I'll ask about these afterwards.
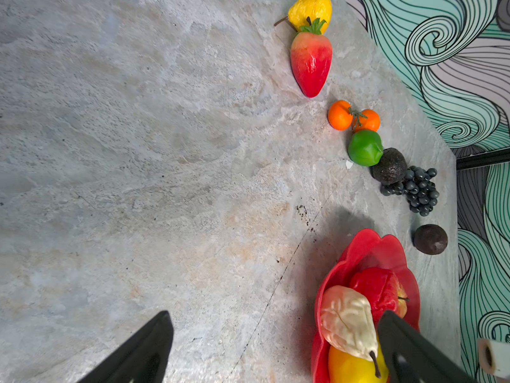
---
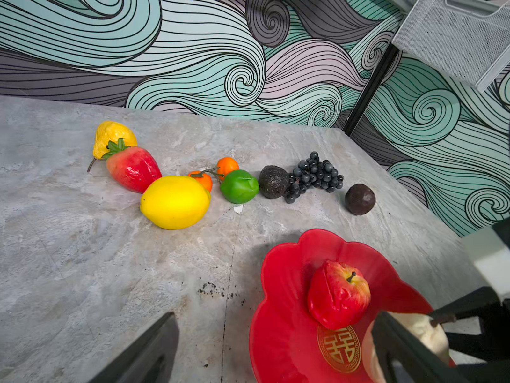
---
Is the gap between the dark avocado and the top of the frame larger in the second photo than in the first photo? no
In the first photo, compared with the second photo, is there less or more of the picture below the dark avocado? less
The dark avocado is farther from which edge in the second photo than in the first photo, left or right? right
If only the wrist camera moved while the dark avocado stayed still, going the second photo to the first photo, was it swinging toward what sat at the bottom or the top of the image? the top
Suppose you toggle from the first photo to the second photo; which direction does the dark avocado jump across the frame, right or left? left
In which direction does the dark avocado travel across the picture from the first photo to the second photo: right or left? left
